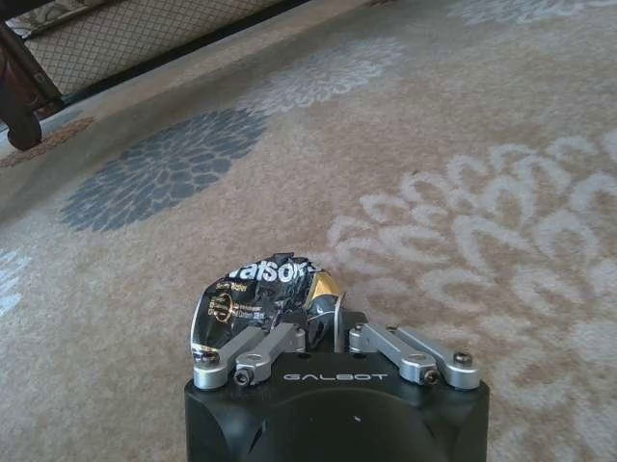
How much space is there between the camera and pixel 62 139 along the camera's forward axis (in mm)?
1086

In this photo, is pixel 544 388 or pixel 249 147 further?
pixel 249 147

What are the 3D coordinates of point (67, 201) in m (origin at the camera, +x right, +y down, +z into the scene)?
(-0.412, -0.056, 0.656)

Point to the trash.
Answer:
[253,294]

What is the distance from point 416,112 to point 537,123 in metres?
0.14

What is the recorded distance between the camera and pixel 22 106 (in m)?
1.13

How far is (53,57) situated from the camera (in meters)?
1.42

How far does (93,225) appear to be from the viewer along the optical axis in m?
0.54

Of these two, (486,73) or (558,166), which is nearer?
(558,166)

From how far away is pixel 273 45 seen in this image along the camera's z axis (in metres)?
1.09

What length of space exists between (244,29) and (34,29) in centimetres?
76.6

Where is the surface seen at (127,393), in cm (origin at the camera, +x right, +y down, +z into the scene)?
(-13.2, 12.0, 28.1)

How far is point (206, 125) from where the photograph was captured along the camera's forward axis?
72.2cm

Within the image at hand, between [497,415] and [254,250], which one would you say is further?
[254,250]

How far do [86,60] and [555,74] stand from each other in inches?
63.16

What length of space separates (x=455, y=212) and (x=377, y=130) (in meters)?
0.20

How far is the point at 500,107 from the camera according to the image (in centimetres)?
41.5

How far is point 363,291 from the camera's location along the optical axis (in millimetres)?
281
